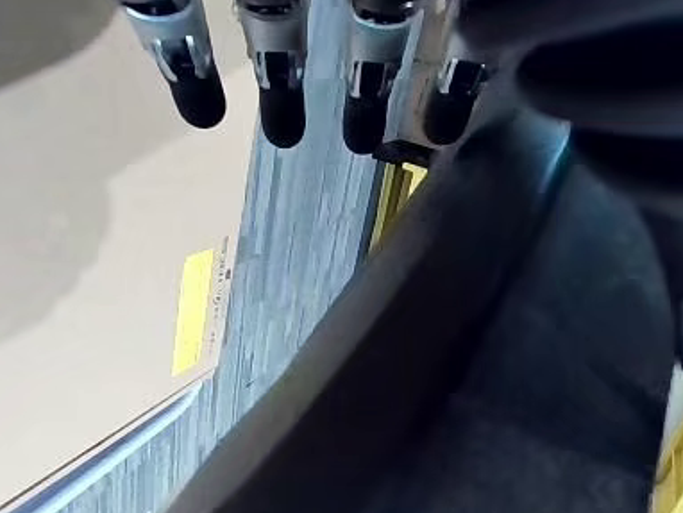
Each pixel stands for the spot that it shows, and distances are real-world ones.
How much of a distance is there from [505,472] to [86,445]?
1.327 feet

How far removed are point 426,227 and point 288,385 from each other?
3.4 cm

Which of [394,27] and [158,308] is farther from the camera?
[158,308]

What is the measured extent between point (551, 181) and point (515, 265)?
0.017 m

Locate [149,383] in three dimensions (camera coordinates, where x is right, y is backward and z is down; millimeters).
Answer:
(-152, -438, 101)

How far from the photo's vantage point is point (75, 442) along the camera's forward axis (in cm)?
38.8

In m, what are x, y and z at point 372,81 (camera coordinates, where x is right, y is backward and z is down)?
(0.008, -0.148, -0.045)

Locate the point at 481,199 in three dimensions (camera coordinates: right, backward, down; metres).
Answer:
(0.023, -0.090, -0.009)

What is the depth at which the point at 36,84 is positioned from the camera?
27.8 cm

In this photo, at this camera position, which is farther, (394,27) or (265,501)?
(394,27)

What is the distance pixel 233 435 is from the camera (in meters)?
0.088

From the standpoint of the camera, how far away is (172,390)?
46.9 centimetres

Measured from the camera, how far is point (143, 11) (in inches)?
4.33

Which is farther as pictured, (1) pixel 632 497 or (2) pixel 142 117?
(2) pixel 142 117

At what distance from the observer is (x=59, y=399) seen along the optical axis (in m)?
0.360

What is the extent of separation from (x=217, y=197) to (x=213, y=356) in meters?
0.157

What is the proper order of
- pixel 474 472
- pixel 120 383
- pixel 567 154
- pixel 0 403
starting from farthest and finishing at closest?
1. pixel 120 383
2. pixel 0 403
3. pixel 567 154
4. pixel 474 472

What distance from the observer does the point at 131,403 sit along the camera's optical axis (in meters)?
0.426

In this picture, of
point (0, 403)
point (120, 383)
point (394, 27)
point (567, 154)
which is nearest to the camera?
point (567, 154)

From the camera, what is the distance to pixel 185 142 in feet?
1.251

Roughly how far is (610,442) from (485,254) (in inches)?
1.17

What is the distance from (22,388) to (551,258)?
0.342m

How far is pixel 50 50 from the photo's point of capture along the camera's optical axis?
10.99 inches
